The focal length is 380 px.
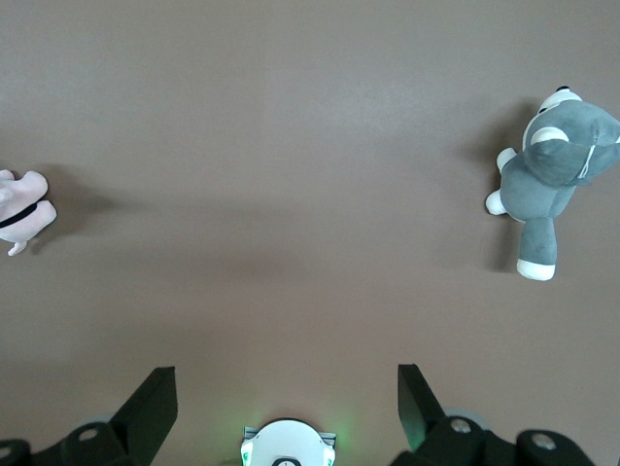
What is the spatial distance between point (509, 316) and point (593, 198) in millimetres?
249

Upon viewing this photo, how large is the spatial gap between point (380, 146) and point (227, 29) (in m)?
0.30

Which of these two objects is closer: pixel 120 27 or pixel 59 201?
pixel 120 27

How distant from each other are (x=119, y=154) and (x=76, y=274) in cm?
23.8

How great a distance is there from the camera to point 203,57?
598 mm

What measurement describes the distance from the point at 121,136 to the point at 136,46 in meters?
0.14

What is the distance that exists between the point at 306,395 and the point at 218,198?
41.3 cm

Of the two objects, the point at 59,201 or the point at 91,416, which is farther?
the point at 91,416

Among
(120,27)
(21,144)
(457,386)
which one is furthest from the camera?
(457,386)

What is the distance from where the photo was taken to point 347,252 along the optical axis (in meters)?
0.67

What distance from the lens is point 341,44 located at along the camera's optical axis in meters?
0.59

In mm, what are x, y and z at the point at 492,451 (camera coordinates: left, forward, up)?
(-48, 98, -58)

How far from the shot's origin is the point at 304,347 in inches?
27.86

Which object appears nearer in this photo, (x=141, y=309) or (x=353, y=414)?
(x=141, y=309)

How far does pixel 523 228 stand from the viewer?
23.29 inches

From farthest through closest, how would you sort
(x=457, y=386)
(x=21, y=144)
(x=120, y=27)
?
(x=457, y=386), (x=21, y=144), (x=120, y=27)

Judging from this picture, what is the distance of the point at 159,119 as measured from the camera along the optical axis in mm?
619

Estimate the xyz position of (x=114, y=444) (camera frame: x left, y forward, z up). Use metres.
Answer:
(0.052, 0.099, -0.056)

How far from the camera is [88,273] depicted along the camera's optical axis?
26.78 inches

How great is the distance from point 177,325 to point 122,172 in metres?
0.29

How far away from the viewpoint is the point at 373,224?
654 mm

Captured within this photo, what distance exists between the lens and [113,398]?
0.74 meters

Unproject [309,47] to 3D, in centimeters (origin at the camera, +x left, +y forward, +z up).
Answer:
(0.1, 59.2, 29.3)
